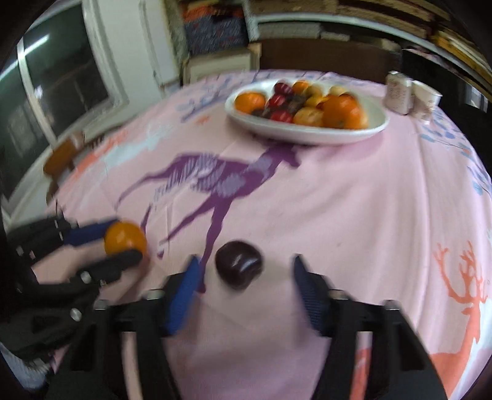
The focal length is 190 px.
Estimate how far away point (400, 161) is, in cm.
17.8
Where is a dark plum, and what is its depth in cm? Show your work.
Position in the image: (238, 264)
Edge pixels: (221, 279), (255, 246)
Size in the image = sqrt((255 - 221)^2 + (279 - 246)^2) = 47 px
Actual size: about 3.1 cm
Depth = focal length * actual size / size in the image = 190 * 3.1 / 47 = 12.5 cm
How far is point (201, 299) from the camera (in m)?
0.123
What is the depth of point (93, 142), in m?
0.776
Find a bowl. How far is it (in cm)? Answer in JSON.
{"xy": [307, 135], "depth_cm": 17.9}
